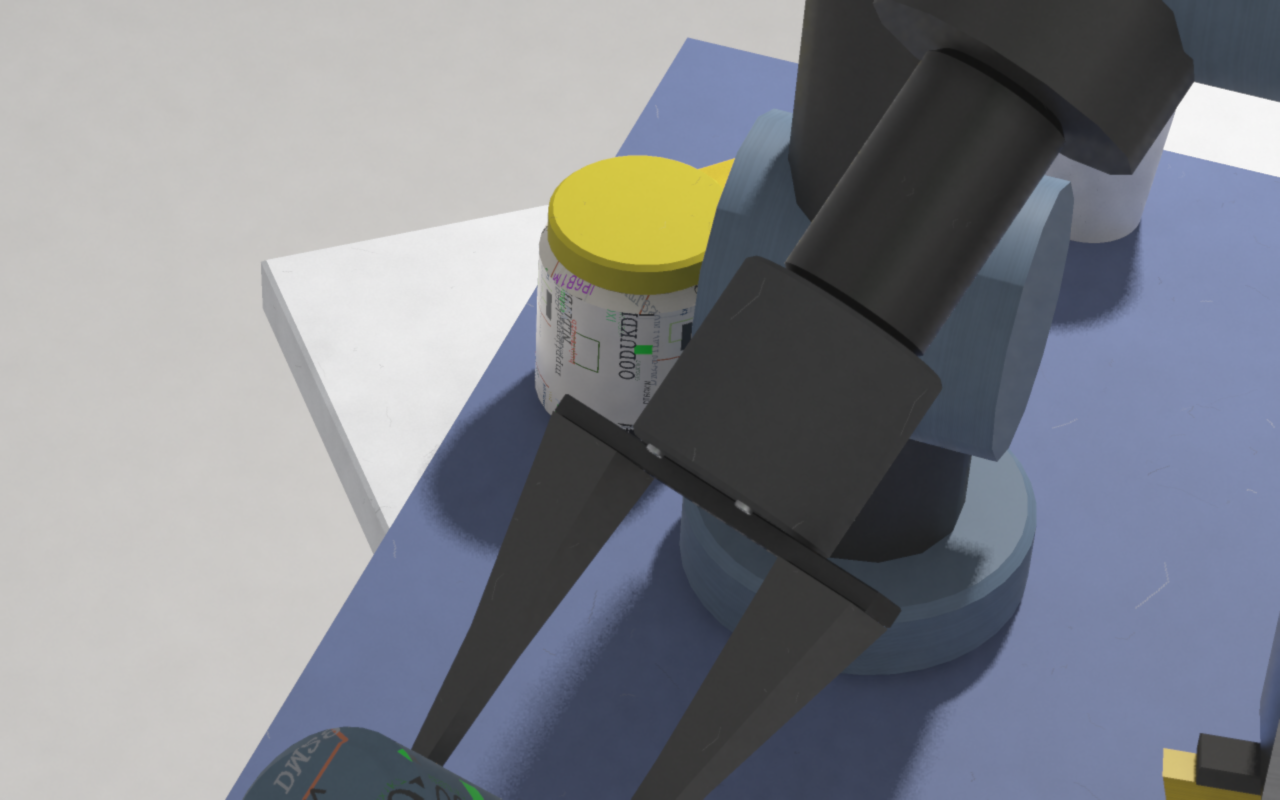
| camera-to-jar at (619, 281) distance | 4.2 ft |
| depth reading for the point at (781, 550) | 2.7 ft |
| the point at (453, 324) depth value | 4.6 ft |
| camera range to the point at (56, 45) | 9.9 ft |
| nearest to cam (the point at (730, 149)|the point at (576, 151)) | the point at (730, 149) |
